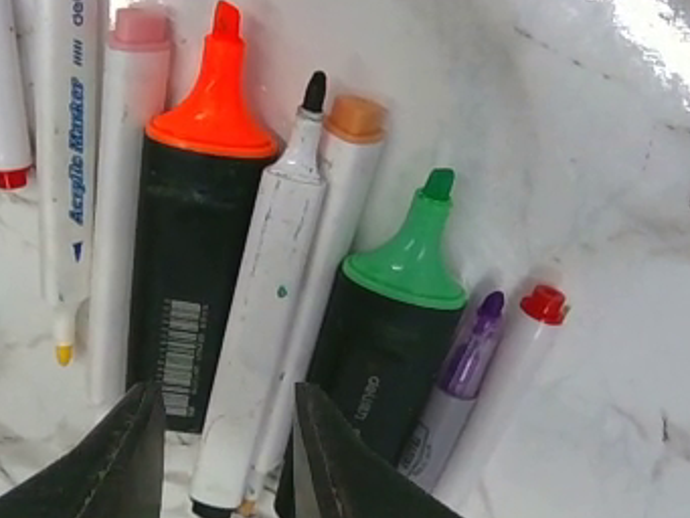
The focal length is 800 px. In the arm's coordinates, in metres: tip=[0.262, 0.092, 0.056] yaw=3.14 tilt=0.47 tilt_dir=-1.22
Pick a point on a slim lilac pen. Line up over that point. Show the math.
Slim lilac pen: at (446, 413)
Spot straight below the gripper: (254, 336)
Offset right in the image ≈ 0.043 m
Offset up in the image ≈ -0.022 m
Image right, in the arm's axes = (cos(yaw), sin(yaw)) = (cos(3.14), sin(3.14)) = (-1.000, 0.002)
Image up, in the arm's axes = (-sin(yaw), cos(yaw)) = (-0.002, -1.000)
Move = offset right × image right + offset up × image up = 0.043 × (-1.000, 0.002) + (-0.022) × (-0.002, -1.000) = (-0.043, 0.022) m
Goal = tip + move = (0.262, 0.092) + (-0.043, 0.022) = (0.219, 0.114) m
Length of the move = √((-0.043)² + 0.022²) = 0.048 m
Already lined up (within 0.02 m)? 0.048 ≥ 0.02, so no
